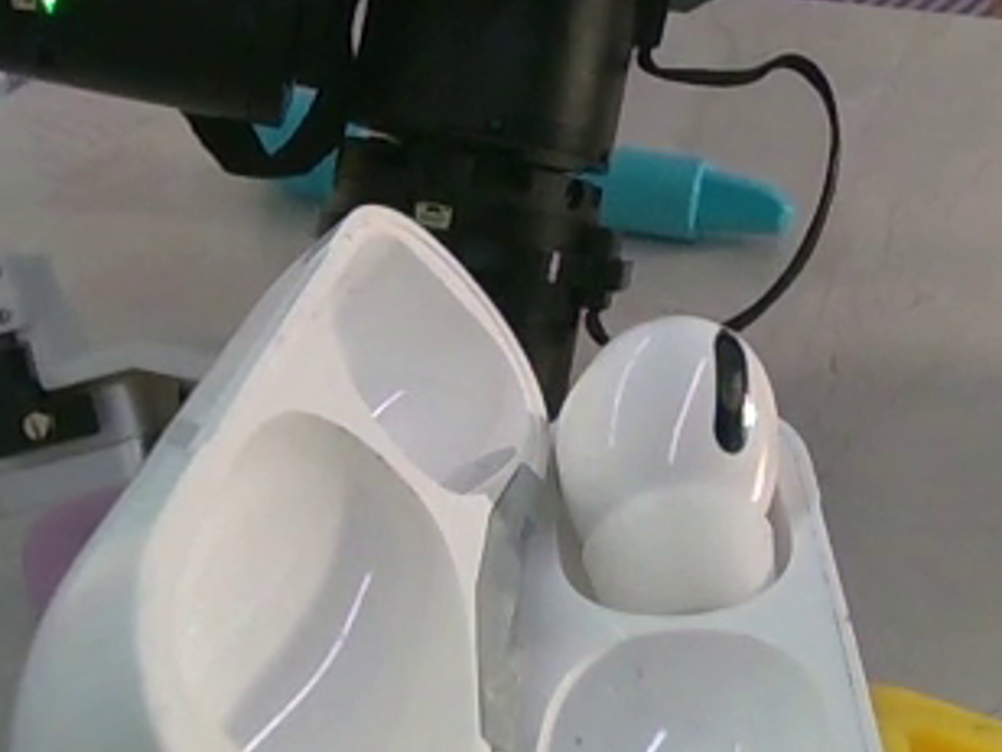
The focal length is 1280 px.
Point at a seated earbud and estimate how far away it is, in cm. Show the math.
Pixel: (662, 460)
Endpoints: (557, 463), (779, 463)
Apparent size = 779 - 557 = 222 px
Physical size ~ 1.4 cm
Distance = focal length * physical size / apparent size = 1280 * 1.4 / 222 = 8.1 cm
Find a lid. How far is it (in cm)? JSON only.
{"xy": [281, 698], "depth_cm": 5.8}
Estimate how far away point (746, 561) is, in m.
0.078
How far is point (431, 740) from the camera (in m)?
0.063
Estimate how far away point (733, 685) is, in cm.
6.9
